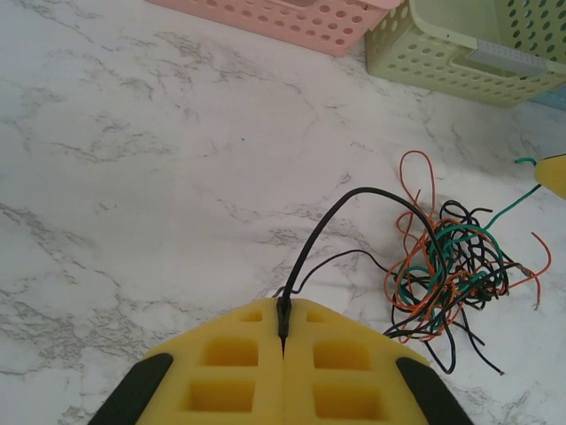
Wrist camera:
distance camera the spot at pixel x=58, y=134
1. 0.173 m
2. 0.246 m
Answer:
2.
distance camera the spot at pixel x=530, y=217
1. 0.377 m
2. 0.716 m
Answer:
1.
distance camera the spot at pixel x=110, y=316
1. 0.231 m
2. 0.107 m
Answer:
1.
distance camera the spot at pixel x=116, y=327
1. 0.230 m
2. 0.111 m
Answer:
1.
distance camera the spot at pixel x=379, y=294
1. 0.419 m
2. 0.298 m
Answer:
2.
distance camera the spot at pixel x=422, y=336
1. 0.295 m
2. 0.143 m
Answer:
1.
